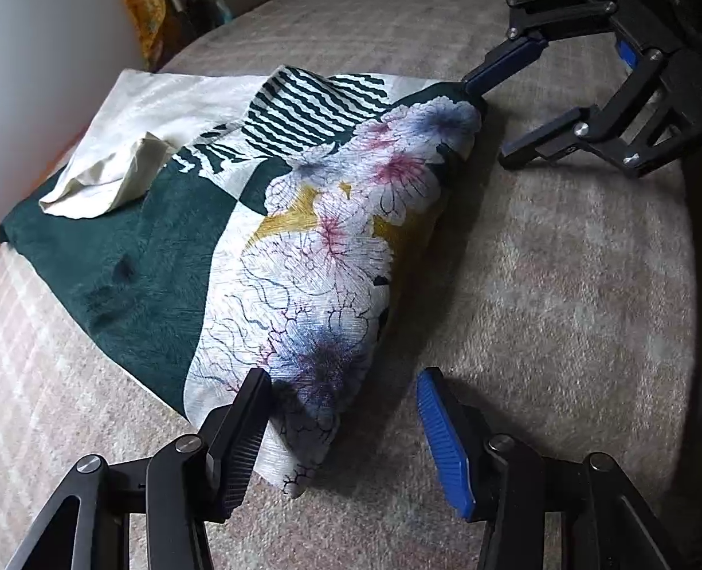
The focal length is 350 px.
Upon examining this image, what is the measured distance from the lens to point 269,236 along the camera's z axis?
13.5 centimetres

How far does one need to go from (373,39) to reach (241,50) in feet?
0.506

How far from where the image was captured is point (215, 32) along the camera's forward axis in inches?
14.49

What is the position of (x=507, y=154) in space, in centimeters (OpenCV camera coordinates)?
(7.9, -6.5, 15.5)

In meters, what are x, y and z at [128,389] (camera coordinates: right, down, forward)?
(-0.106, 0.050, 0.138)

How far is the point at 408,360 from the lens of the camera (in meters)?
0.127

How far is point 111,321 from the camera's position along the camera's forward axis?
149 mm

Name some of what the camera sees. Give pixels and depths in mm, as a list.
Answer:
- bed (552, 271): 132 mm
- cream cloth (151, 116): 256 mm
- dark green cloth (134, 260): 164 mm
- floral garment (334, 247): 123 mm

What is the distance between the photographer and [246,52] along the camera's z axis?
1.007 ft

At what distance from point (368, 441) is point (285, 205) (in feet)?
0.319

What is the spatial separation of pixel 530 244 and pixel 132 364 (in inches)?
7.28

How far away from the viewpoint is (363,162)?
0.148 metres

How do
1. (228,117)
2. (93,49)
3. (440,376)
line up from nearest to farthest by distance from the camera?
(440,376), (228,117), (93,49)

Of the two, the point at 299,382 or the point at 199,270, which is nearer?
the point at 299,382

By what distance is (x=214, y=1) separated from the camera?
13.95 inches

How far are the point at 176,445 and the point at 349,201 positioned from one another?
10.2cm

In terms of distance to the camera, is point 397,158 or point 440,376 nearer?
point 440,376

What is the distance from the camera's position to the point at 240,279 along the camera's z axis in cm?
13.2
